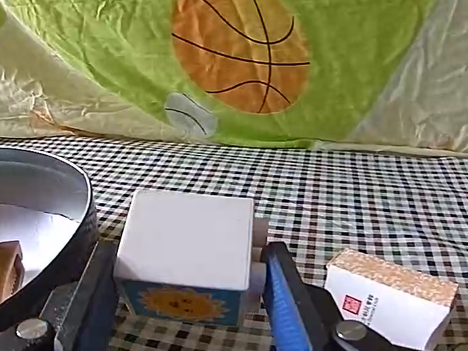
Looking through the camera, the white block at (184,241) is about 11 centimetres away.
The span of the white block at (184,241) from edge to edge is 4 centimetres.
